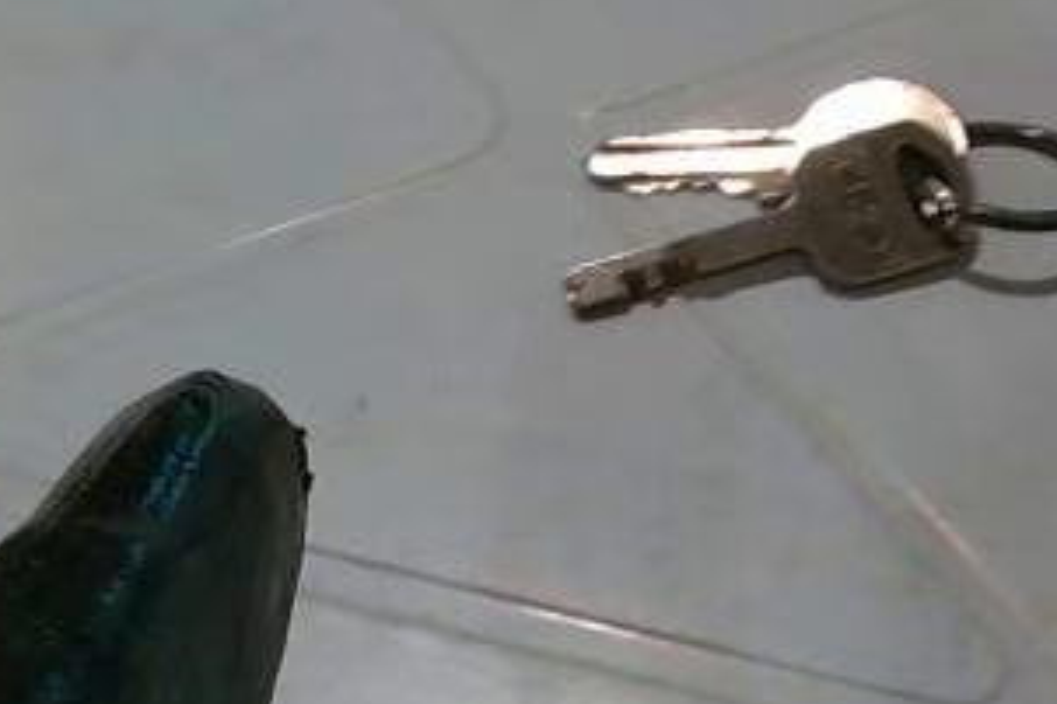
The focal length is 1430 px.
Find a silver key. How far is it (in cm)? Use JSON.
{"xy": [876, 208], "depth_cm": 17.8}
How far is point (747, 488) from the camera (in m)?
0.16
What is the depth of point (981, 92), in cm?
19.2
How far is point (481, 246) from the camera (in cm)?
18.2
